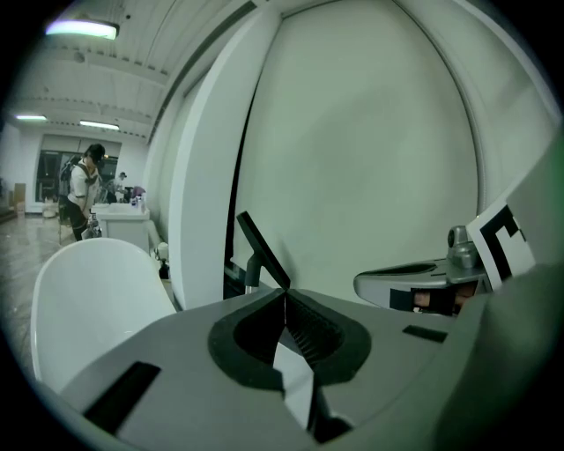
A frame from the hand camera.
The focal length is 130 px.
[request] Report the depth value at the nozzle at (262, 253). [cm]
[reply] Around 35.7 cm.
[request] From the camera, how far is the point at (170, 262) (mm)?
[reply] It's roughly 522 mm from the lens.
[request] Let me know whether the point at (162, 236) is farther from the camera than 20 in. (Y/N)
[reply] Y.
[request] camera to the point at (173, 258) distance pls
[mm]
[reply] Around 490 mm.
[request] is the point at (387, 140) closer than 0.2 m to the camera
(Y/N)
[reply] N.
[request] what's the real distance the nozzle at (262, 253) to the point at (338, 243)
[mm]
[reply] approx 204 mm
